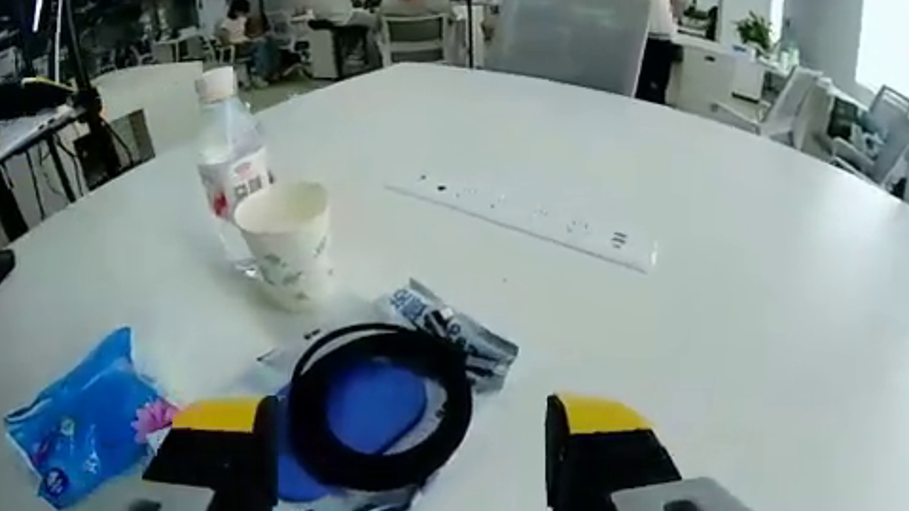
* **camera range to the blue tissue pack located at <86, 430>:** 17 cm
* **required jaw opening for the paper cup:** 5 cm
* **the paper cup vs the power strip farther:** the power strip
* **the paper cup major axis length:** 10 cm
